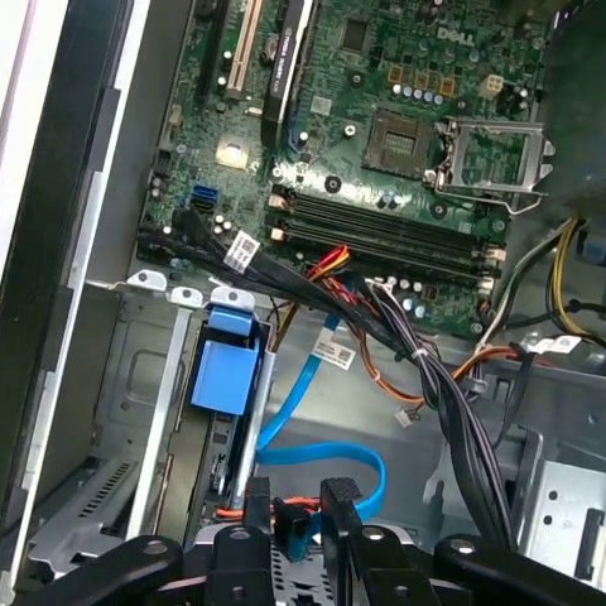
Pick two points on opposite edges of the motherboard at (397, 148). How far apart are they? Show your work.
Physical size ≈ 24.1 cm
Edges: (173, 92), (523, 180)
Size in the image = √((523 - 173)² + (180 - 92)²) = 361 px
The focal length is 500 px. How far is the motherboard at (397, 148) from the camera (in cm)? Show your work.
Depth = focal length · physical size / size in the image = 500 · 24.1 / 361 = 33.4 cm
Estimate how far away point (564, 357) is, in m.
0.256
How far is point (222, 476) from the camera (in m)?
0.204
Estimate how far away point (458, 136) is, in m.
0.340
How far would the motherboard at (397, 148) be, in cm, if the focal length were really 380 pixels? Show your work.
Depth = focal length · physical size / size in the image = 380 · 24.1 / 361 = 25.4 cm
